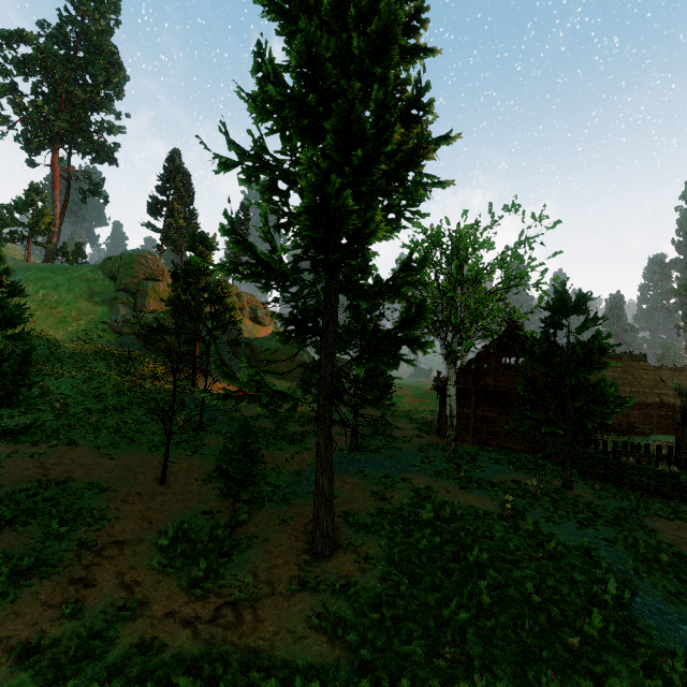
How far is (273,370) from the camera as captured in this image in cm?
3941

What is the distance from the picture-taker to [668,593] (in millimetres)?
8430

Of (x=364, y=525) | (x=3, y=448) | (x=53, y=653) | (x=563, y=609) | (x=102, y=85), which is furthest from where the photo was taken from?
(x=102, y=85)

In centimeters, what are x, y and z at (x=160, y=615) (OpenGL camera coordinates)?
(-421, -626, -790)

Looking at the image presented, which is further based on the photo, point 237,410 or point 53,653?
point 237,410

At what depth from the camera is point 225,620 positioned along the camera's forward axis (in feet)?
26.1

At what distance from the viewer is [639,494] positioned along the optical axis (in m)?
14.7

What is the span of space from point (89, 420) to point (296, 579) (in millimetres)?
14234

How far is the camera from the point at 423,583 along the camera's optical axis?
9.12 m

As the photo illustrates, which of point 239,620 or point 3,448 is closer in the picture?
point 239,620

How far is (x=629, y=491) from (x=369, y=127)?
18.1 meters

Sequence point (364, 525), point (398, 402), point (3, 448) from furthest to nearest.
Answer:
point (398, 402) → point (3, 448) → point (364, 525)

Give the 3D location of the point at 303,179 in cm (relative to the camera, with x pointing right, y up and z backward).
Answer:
(-83, 336, -705)

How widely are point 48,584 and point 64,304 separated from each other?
106 feet

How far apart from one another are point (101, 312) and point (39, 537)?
28937 millimetres

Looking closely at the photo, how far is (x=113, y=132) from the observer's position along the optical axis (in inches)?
1978

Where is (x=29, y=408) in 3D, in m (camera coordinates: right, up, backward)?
(-15.81, -3.27, -17.30)

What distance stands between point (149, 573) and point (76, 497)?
16.5ft

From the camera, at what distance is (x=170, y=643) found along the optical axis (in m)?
7.24

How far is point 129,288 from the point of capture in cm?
3491

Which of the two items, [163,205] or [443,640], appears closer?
[443,640]

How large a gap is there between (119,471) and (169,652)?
9414 mm

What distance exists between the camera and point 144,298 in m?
34.8
